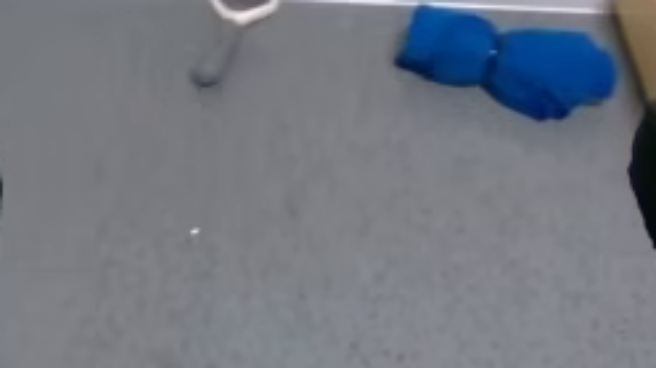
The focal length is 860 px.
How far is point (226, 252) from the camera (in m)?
0.604
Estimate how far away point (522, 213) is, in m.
0.627
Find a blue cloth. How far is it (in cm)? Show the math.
Location: (543, 70)
Edges: (402, 47), (613, 85)
Span in pixels = sqrt((613 - 402)^2 + (85 - 47)^2) = 214 px
Real span ≈ 17.1 cm
Distance from the camera = focal length * real span / span in pixels = 860 * 17.1 / 214 = 68.7 cm
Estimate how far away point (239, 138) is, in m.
0.689
